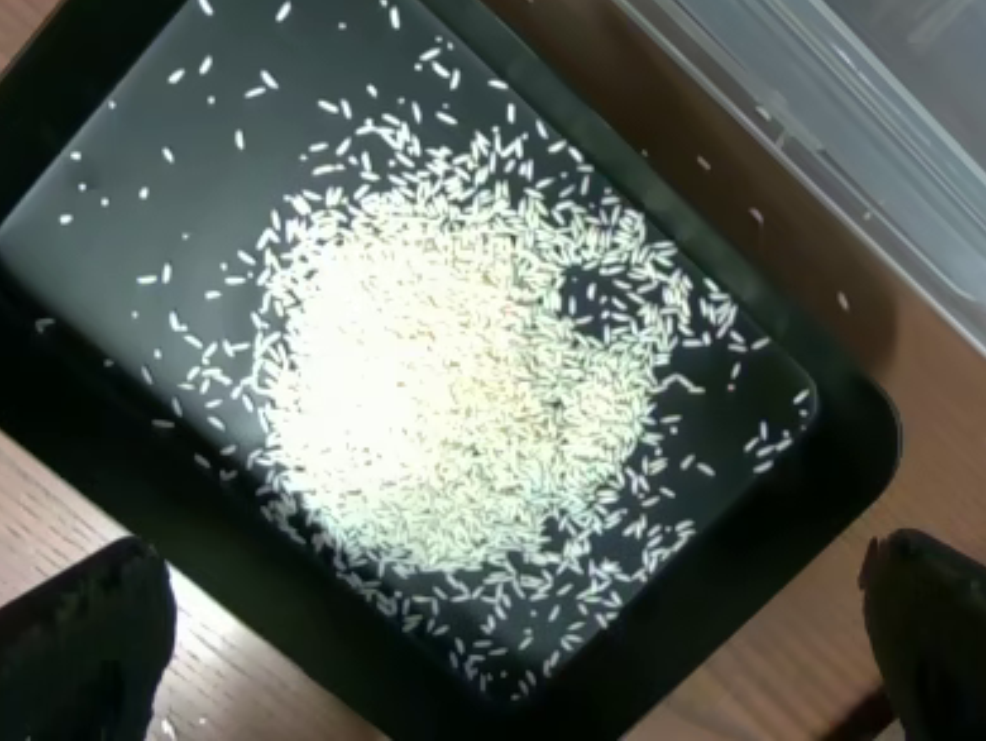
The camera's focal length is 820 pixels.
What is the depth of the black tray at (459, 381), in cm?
24.8
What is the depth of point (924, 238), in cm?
27.3
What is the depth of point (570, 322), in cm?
27.7
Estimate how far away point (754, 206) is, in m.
0.27
